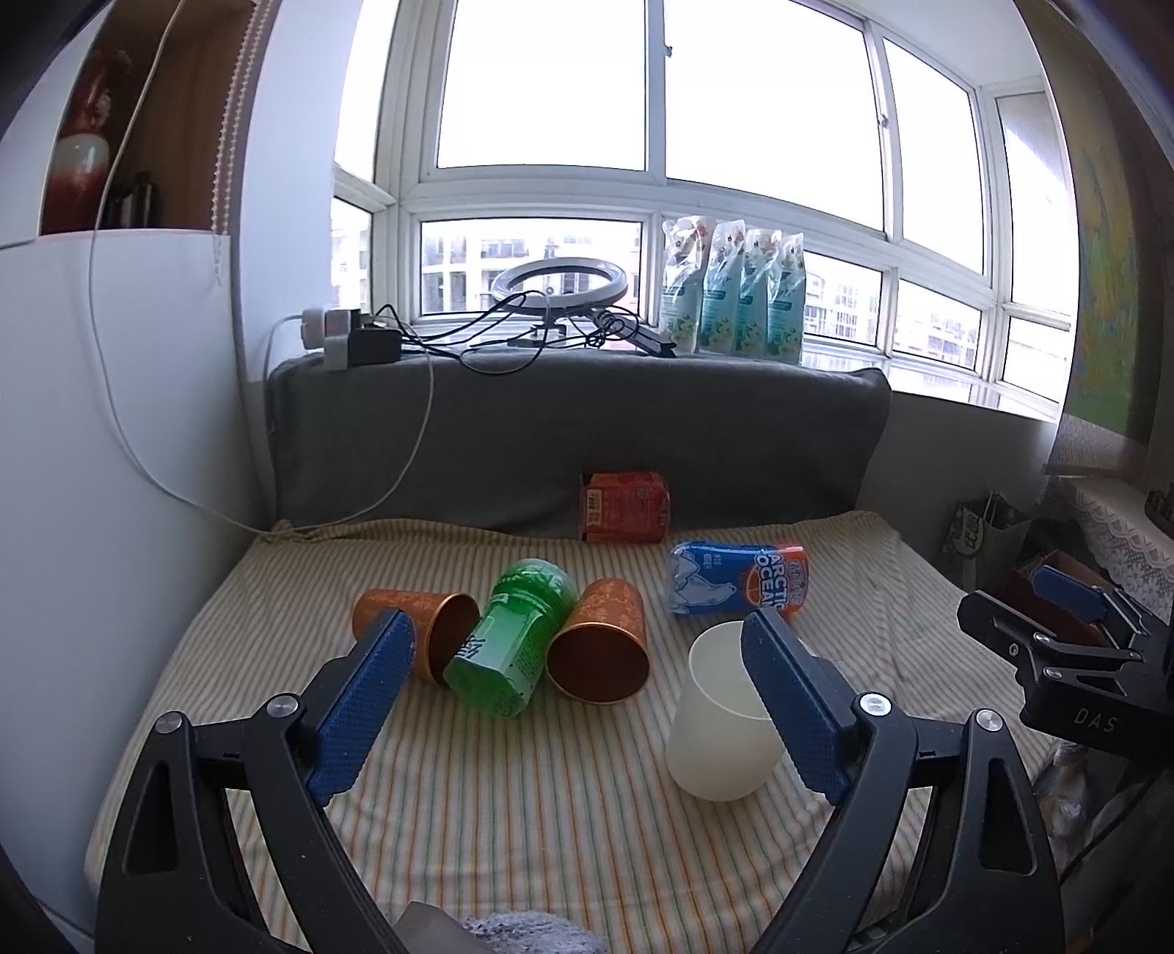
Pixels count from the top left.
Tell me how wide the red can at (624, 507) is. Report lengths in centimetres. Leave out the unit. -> 9.5
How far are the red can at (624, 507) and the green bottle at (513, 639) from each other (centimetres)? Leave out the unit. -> 23.2
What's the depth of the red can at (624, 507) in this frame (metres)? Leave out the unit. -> 0.482
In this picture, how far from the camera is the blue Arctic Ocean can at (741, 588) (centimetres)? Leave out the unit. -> 36.0
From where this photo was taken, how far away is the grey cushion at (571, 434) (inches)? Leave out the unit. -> 20.0
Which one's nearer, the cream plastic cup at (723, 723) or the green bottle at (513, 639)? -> cream plastic cup
